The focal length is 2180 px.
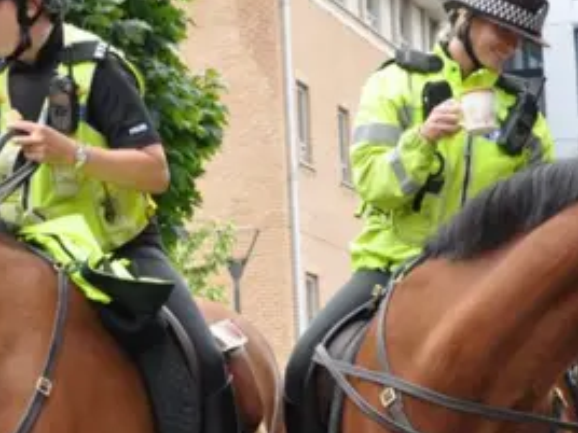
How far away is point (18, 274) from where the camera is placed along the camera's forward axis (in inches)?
254

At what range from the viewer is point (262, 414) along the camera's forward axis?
24.8 ft

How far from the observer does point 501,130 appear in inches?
309

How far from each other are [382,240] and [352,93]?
43.0 m

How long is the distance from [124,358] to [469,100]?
1.36 metres

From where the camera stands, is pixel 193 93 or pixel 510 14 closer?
pixel 510 14

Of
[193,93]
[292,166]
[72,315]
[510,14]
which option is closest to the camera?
[72,315]

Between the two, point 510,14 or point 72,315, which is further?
point 510,14

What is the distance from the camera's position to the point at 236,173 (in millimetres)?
45425

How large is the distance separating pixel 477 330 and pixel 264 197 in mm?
38455

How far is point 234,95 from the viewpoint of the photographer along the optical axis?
149 feet

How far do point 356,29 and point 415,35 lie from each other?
22.4 ft

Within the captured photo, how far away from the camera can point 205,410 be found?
6.99 m

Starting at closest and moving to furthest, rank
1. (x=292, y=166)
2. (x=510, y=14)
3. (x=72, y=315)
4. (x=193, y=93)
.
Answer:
(x=72, y=315) < (x=510, y=14) < (x=193, y=93) < (x=292, y=166)

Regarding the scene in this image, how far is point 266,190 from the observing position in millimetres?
45313

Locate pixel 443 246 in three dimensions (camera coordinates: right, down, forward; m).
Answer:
(0.50, 0.10, 7.18)

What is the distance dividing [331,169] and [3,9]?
41549 mm

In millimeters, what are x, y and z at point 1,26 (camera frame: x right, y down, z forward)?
(-910, -600, 6897)

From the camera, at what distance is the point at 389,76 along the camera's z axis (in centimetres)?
792

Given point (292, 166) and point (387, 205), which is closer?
point (387, 205)

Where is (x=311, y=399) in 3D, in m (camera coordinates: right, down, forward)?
(0.08, 0.65, 7.77)

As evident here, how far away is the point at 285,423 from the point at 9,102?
173 centimetres

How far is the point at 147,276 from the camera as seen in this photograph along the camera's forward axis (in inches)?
284
